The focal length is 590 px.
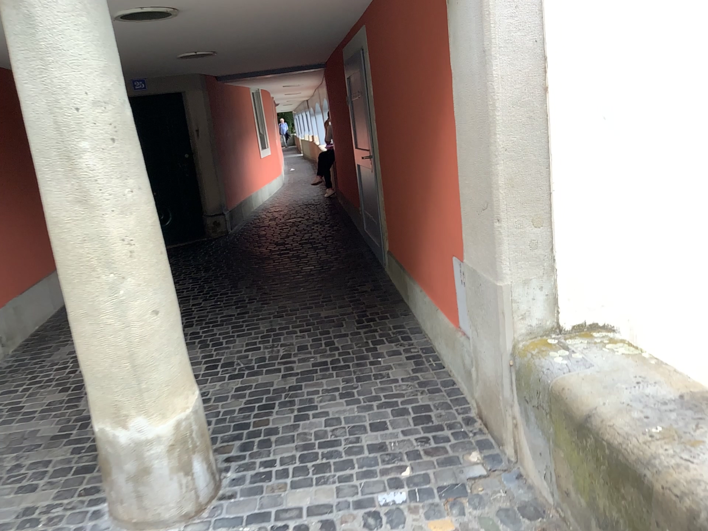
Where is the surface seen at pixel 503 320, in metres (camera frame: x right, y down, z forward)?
(0.62, 0.22, 2.35)

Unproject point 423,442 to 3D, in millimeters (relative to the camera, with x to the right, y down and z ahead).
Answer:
(339, 795, 2654)

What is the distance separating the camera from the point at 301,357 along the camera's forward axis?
3686mm

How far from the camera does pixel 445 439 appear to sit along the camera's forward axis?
2.65 meters

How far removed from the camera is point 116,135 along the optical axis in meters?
2.06

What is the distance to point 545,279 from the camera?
2326mm

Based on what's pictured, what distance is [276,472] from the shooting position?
2559 mm

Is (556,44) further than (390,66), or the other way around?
(390,66)

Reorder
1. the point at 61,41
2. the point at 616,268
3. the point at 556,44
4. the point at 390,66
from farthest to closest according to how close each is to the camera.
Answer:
the point at 390,66, the point at 616,268, the point at 556,44, the point at 61,41

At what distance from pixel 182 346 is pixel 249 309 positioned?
231cm

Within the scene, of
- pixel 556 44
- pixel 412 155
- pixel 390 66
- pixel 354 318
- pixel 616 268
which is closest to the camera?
pixel 556 44

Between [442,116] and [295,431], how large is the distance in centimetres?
167

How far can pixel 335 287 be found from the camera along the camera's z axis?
496cm

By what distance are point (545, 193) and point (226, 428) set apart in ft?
6.15

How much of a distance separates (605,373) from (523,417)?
438 mm

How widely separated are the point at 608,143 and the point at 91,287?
1.96 meters

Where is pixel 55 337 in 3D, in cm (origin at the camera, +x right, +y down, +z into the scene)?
(-230, 56, 463)

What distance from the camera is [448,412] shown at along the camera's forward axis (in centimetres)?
287

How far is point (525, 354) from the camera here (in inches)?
87.2

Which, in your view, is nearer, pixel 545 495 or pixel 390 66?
pixel 545 495

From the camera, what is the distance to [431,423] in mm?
2793

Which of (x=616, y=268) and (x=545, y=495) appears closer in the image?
(x=545, y=495)

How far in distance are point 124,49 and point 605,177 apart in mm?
3994
